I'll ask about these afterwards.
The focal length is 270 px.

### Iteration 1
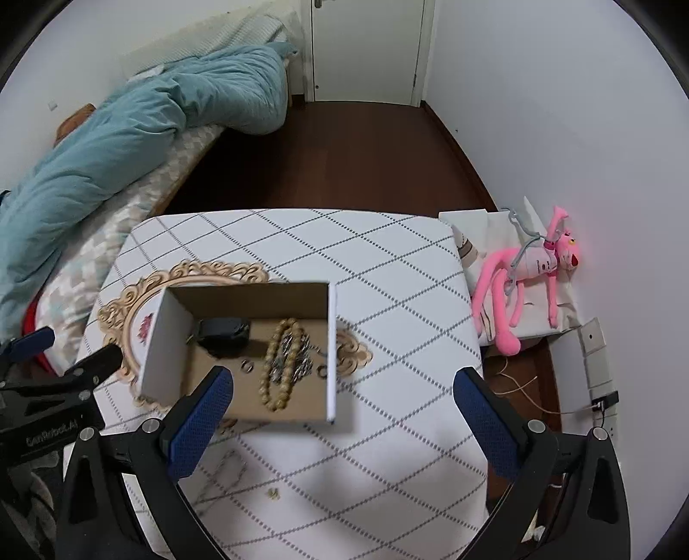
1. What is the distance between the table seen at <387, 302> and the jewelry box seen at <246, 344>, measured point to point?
approx. 166 millimeters
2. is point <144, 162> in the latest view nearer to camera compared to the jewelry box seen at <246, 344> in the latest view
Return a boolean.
false
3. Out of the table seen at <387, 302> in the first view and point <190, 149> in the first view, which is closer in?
the table seen at <387, 302> in the first view

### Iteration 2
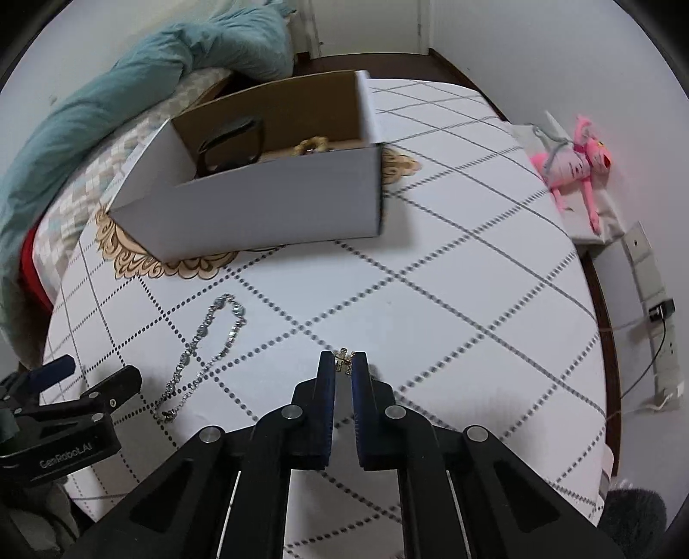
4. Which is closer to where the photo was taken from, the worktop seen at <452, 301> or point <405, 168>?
the worktop seen at <452, 301>
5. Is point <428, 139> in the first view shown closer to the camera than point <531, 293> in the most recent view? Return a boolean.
false
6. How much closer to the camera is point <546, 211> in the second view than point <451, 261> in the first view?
178 millimeters
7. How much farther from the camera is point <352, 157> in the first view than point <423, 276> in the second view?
1116 millimeters
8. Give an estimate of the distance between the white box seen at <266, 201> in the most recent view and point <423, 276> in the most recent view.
approx. 100 millimeters
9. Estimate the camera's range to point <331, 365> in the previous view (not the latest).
approx. 200 millimeters
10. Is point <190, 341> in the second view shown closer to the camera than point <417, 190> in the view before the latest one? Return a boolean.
true
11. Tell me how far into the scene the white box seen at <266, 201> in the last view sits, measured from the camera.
approx. 136 millimeters
